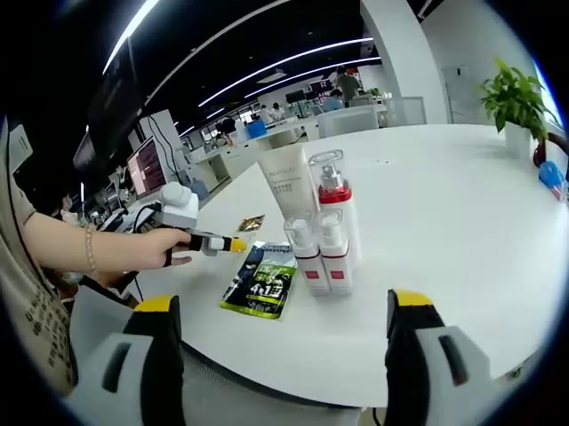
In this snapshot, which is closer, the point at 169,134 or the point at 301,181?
the point at 301,181

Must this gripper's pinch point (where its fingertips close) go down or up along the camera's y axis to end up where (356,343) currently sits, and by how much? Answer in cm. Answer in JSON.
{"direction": "down", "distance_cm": 9.0}

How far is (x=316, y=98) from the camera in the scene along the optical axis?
164.97 inches

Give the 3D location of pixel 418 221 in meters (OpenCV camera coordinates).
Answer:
(0.238, 0.016, 0.267)

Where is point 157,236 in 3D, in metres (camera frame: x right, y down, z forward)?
(-0.193, 0.037, 0.239)

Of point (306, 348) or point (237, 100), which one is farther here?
point (237, 100)

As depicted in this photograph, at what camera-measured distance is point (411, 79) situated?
1484 millimetres

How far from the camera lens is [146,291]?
359 mm

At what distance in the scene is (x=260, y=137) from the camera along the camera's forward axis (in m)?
2.621

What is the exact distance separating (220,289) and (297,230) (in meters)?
0.212

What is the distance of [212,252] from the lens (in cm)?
31.5

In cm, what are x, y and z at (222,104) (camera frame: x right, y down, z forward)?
(-181.9, -326.1, 473.9)

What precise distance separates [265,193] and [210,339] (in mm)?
472

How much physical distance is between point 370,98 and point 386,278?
353.7 cm

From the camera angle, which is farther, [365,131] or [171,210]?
[365,131]

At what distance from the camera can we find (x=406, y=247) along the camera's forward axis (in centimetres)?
23.7

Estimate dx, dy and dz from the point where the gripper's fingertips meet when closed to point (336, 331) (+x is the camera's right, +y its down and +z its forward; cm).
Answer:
(5.1, 8.4, 5.1)

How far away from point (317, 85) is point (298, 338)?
5.194m

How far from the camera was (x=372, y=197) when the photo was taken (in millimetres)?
380

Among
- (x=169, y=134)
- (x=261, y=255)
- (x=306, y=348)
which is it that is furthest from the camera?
(x=169, y=134)

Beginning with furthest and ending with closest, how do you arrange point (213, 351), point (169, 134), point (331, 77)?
point (331, 77) > point (169, 134) > point (213, 351)

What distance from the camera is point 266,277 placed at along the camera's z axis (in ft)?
0.950

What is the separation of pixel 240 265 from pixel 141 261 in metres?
0.186

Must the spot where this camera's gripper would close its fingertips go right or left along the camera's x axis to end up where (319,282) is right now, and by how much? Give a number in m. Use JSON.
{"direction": "right", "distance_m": 0.032}

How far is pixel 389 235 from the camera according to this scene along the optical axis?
272 mm

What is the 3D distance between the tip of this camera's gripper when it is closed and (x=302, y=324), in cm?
11.5

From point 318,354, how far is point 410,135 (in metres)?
0.899
